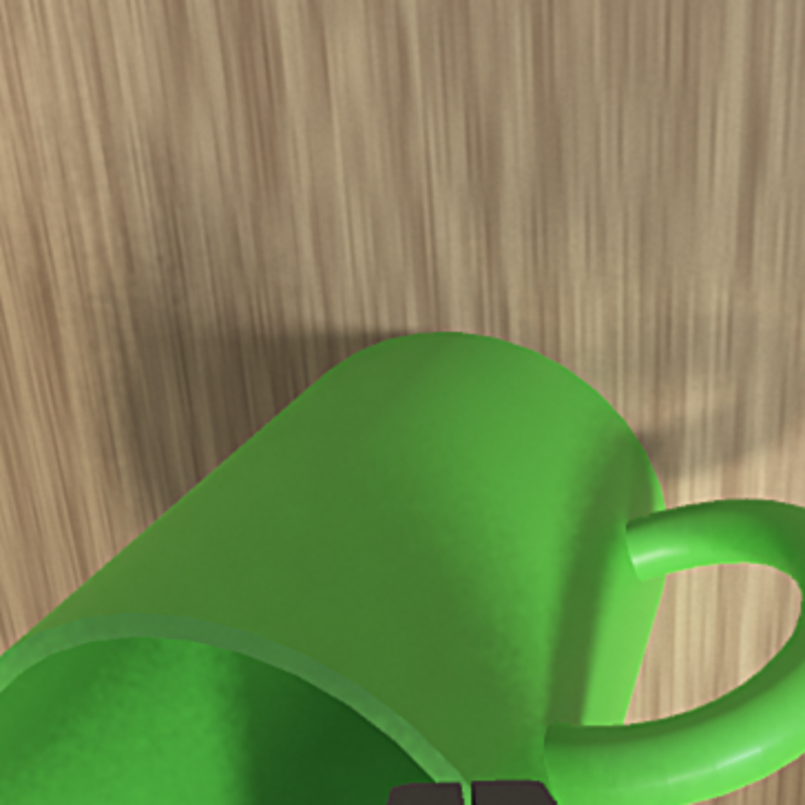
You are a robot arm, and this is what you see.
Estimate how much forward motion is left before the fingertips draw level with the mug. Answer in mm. 33
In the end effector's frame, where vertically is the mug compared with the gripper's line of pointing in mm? 4 up
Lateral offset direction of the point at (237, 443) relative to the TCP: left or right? left
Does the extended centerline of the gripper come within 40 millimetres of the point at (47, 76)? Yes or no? No
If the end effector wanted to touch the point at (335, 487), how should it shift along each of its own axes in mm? 12 to the left, 8 up and 56 forward
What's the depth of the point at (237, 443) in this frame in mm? 247
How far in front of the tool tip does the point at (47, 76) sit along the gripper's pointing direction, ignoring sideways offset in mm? 148
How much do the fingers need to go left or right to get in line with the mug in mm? 5 to the left
